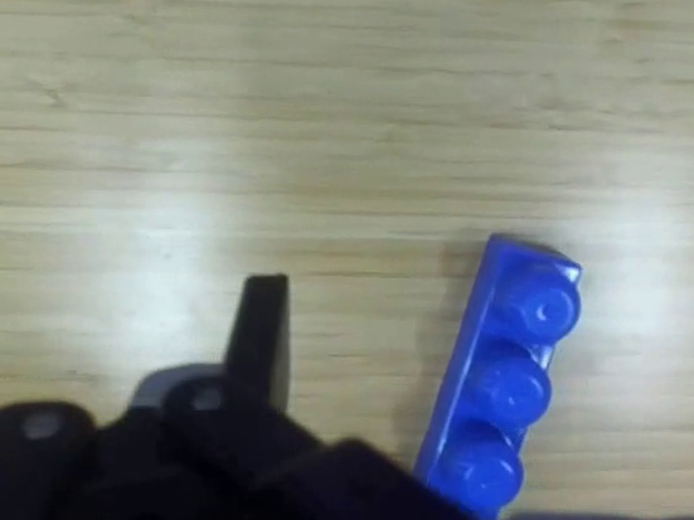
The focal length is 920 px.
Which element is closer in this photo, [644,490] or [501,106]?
[501,106]

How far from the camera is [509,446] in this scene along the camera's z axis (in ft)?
1.11

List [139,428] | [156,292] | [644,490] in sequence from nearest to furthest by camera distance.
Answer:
[139,428], [156,292], [644,490]

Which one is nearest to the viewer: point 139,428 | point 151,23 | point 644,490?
point 139,428

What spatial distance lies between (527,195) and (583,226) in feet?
0.08

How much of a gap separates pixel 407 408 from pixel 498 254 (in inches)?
2.77

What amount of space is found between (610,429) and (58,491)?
11.84 inches

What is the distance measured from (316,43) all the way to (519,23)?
0.242 feet

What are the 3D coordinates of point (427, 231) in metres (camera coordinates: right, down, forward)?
(0.030, -0.011, 0.341)

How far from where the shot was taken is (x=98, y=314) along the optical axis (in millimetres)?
338

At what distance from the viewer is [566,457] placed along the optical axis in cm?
36.6

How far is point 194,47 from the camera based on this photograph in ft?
1.05

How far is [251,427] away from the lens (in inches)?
4.35

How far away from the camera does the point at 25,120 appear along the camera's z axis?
32.0 cm

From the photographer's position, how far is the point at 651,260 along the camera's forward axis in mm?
351

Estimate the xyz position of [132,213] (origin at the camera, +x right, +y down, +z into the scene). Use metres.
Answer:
(-0.076, -0.017, 0.331)

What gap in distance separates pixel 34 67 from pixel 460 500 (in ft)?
0.70

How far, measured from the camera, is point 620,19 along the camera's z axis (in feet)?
1.08

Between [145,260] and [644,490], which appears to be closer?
[145,260]

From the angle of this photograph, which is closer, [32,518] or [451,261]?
[32,518]

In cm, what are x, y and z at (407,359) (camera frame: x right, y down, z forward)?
(2.3, 3.7, 35.1)

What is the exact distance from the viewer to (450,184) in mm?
338

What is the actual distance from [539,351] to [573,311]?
26 millimetres
